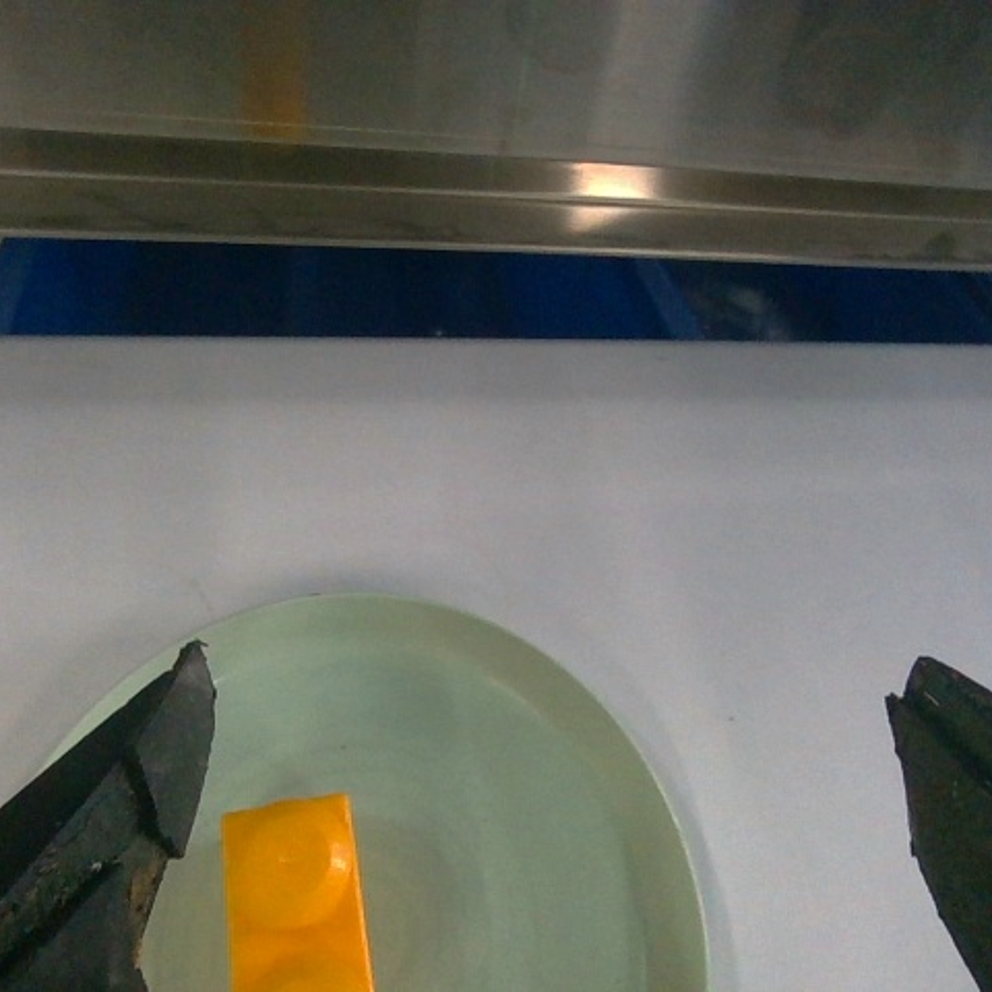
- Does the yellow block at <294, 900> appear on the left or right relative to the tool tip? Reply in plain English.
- For alignment with the yellow block at <294, 900>, the direction of travel is left.
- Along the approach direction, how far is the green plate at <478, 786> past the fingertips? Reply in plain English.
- The fingertips would draw even with the green plate at <478, 786> after a forward move of 9.4 centimeters.
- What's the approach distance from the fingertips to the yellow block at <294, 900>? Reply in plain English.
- Looking down the gripper's axis, the fingertips are behind the yellow block at <294, 900> by 3.1 centimeters.
